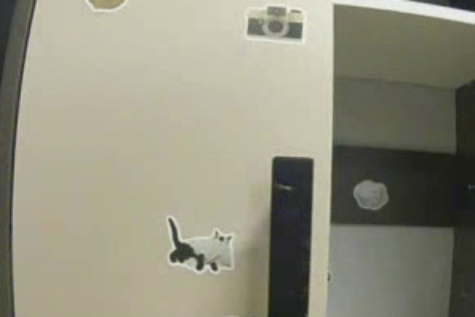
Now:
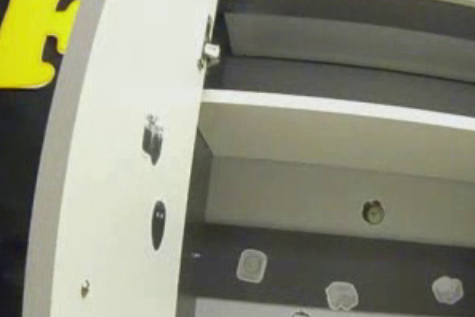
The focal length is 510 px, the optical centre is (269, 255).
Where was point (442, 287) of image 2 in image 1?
[364, 192]
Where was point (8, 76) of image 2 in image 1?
out of view
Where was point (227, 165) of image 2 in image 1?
hidden
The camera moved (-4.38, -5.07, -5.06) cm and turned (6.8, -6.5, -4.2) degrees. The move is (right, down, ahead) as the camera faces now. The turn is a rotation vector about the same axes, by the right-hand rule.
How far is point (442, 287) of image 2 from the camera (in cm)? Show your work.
Match in image 1: (364, 192)
Lens distortion: too large to triangulate
Depth by eye ≈ 74.2 cm
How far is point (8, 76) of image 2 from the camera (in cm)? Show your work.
Match in image 1: out of view, so can't triangulate
Depth by eye ≈ 81.8 cm
